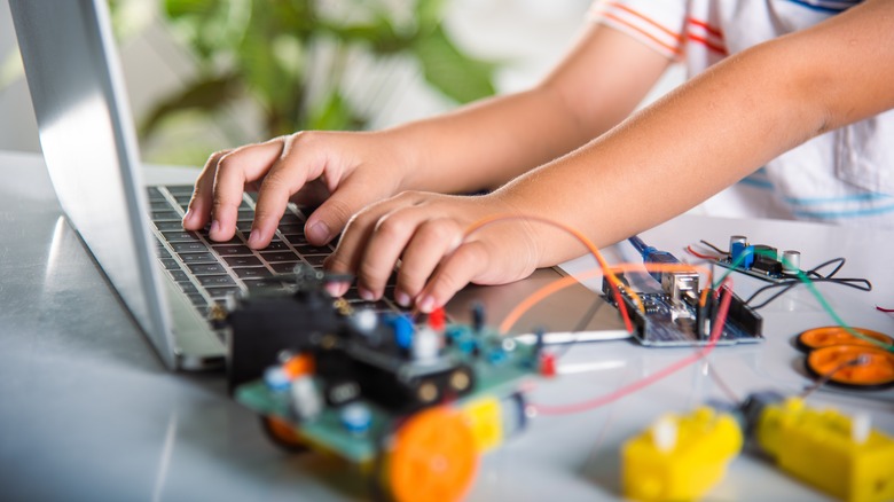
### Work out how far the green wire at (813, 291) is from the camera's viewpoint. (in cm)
68.1

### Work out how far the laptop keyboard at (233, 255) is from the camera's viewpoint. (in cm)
71.3

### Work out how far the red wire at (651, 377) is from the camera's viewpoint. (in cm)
57.7

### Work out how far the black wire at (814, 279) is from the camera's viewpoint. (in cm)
70.7

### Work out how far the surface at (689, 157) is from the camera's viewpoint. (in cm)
71.4

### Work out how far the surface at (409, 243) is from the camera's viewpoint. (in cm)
62.5

